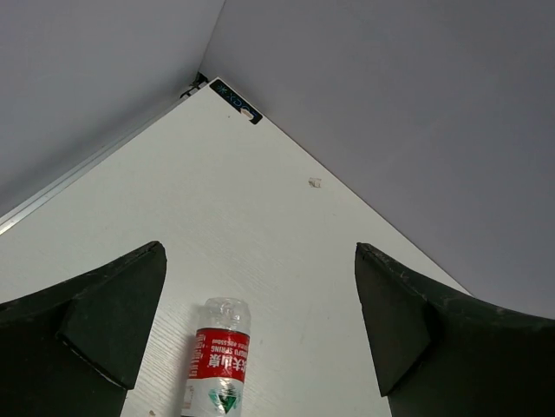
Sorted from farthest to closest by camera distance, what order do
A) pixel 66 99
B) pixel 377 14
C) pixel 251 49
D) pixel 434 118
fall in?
pixel 251 49, pixel 434 118, pixel 377 14, pixel 66 99

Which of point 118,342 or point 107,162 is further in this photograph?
point 107,162

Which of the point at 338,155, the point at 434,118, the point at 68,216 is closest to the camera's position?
the point at 68,216

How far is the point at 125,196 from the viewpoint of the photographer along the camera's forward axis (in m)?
0.45

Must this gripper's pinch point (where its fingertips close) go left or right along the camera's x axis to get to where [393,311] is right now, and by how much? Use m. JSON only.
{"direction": "right", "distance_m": 0.042}

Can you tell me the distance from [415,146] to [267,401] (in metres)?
0.44

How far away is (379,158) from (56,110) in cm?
48.2

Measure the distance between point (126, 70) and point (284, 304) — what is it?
37.8 centimetres

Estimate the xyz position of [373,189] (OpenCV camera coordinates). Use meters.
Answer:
(0.194, -0.042, 0.646)

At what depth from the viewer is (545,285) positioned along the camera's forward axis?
0.61 meters

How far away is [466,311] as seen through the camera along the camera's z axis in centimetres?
7.3

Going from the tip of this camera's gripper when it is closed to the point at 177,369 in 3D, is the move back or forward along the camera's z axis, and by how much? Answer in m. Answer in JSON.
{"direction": "forward", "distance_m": 0.241}

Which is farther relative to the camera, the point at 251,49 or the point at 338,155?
the point at 338,155

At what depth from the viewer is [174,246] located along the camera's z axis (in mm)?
455

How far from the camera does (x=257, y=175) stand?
0.58m

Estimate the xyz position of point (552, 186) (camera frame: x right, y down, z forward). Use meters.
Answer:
(0.412, -0.037, 0.491)

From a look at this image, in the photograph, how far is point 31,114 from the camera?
33.9 centimetres

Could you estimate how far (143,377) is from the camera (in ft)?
1.22

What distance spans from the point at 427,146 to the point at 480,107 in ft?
0.30

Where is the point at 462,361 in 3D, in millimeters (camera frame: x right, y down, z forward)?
(37, 29, 65)

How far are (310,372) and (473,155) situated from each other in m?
0.40

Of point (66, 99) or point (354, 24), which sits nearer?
point (66, 99)

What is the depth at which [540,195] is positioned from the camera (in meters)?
0.51

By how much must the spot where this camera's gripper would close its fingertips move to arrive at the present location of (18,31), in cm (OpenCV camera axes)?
(-19.3, -15.8, 11.6)

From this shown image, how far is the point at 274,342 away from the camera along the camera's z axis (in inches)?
18.10

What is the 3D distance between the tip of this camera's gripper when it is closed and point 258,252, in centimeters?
36.5

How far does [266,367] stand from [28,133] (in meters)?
0.39
